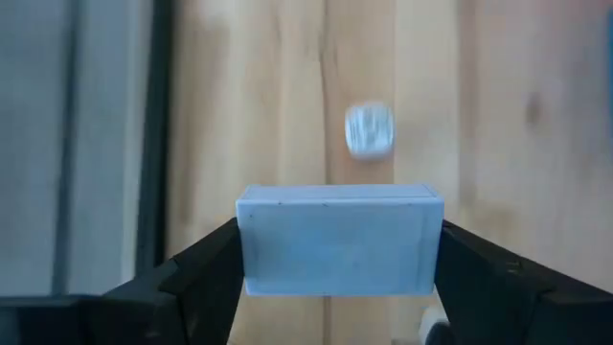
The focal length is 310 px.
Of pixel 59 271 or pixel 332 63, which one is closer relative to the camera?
pixel 332 63

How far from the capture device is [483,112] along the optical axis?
0.219 m

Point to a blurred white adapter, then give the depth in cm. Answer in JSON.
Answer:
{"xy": [369, 129], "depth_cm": 20.2}

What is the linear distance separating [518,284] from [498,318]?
1.2 centimetres

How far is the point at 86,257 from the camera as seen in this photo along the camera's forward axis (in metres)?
0.303

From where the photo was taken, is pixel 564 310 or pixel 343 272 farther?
pixel 343 272

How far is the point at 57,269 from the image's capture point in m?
0.311

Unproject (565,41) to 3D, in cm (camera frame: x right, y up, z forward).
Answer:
(17.6, 9.2, 21.1)

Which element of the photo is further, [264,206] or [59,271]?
[59,271]

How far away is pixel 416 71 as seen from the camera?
231mm

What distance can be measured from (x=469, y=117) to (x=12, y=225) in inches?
17.92

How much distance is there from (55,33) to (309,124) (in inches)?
11.95

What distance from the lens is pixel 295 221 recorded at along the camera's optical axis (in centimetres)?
9.2

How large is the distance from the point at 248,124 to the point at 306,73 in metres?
0.063

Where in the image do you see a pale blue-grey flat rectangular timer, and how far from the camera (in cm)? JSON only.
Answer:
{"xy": [340, 241], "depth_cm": 9.3}

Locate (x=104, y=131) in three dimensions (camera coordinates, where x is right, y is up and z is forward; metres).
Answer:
(-0.204, 0.044, 0.307)

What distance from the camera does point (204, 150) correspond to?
26.5cm

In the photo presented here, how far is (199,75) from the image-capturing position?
271 mm

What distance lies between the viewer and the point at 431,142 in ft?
0.741
